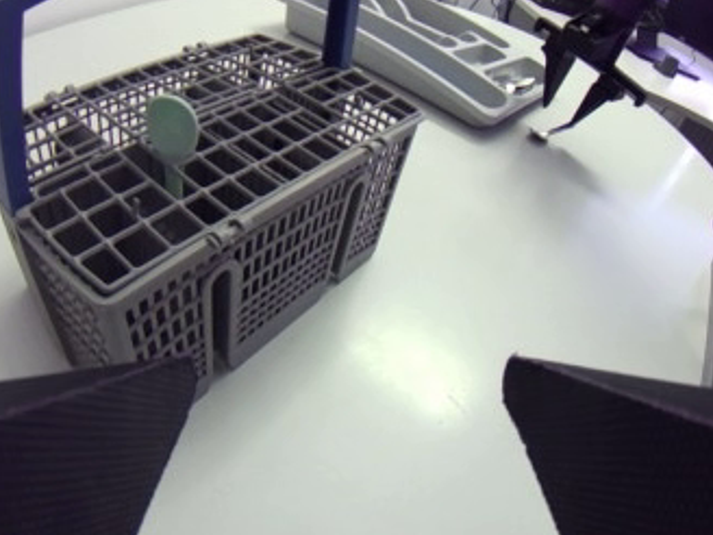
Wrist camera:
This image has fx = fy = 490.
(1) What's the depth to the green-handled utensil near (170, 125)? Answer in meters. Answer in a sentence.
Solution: The camera sees the green-handled utensil near (170, 125) at a depth of 0.194 meters.
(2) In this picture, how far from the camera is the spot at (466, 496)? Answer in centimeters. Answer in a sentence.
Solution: The spot at (466, 496) lies at roughly 24.9 centimeters from the camera.
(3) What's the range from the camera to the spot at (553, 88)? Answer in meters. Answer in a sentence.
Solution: The spot at (553, 88) lies at roughly 0.549 meters from the camera.
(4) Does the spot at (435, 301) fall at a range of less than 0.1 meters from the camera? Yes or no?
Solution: No
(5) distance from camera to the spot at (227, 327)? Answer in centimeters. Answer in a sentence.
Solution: The distance between the lens and the spot at (227, 327) is 24.0 centimeters.
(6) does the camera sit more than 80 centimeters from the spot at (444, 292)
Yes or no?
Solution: No
